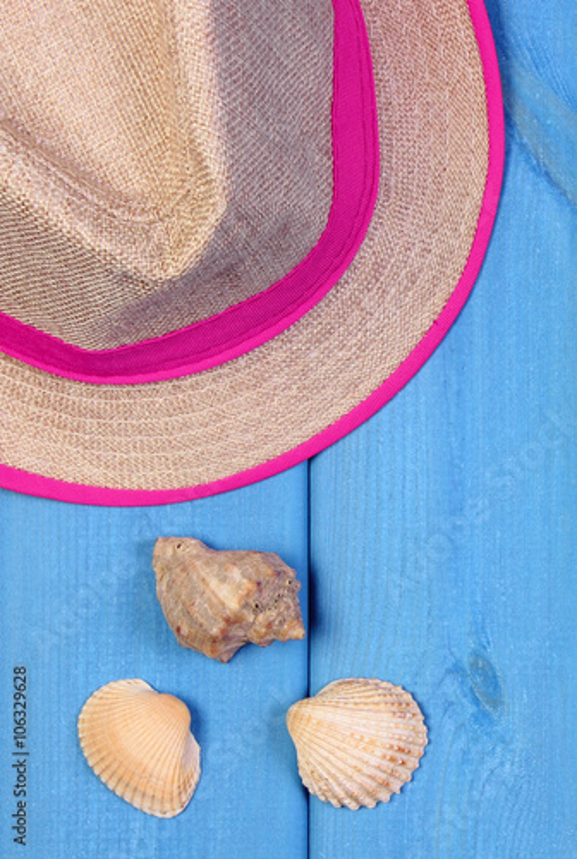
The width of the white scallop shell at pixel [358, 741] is 4.5 cm.
